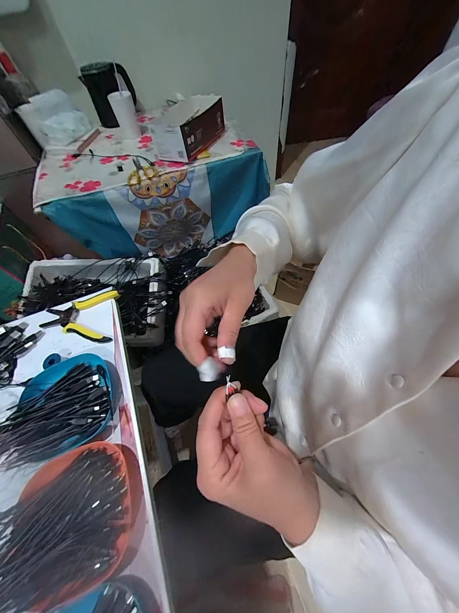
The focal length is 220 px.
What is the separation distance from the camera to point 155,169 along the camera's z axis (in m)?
0.672

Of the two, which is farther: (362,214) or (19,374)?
(19,374)

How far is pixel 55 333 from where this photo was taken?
441mm

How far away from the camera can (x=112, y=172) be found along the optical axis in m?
0.720

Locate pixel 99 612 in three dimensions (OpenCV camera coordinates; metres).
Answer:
(-0.139, 0.326, 0.239)

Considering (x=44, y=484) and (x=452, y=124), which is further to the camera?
(x=44, y=484)

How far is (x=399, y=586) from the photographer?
16.5 cm

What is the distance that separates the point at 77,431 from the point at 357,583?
356 millimetres

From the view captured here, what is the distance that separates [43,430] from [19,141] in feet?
2.930

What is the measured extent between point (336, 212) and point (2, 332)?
23.81 inches

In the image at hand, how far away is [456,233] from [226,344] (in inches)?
7.23

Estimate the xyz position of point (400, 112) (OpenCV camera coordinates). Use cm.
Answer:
(13.9, -15.7, 18.2)

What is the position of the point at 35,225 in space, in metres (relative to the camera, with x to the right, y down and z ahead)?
(-0.757, -0.315, 0.876)

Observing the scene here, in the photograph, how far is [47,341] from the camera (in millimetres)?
432

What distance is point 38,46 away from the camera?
0.686 m

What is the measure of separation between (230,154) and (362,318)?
2.403ft

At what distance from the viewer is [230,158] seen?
0.722 meters

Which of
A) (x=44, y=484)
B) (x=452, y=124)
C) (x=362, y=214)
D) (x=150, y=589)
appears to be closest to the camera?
(x=452, y=124)

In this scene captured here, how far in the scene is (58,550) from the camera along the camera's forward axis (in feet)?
0.829

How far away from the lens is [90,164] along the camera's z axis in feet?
2.436

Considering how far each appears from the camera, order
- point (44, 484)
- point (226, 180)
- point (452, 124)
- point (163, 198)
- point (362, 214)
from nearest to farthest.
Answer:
1. point (452, 124)
2. point (362, 214)
3. point (44, 484)
4. point (163, 198)
5. point (226, 180)

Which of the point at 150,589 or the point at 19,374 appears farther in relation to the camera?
the point at 19,374

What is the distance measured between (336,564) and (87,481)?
289 millimetres
